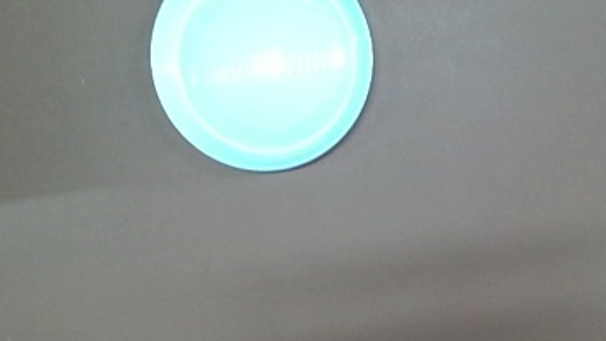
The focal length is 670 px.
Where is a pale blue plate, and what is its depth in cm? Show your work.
Location: (261, 35)
Endpoints: (151, 57), (372, 57)
Apparent span = 372 - 151 = 221 px
Physical span ≈ 18.7 cm
Depth = focal length * physical span / apparent span = 670 * 18.7 / 221 = 56.7 cm
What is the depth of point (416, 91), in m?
0.577
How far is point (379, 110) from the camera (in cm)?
58.0
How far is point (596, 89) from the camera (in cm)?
57.6
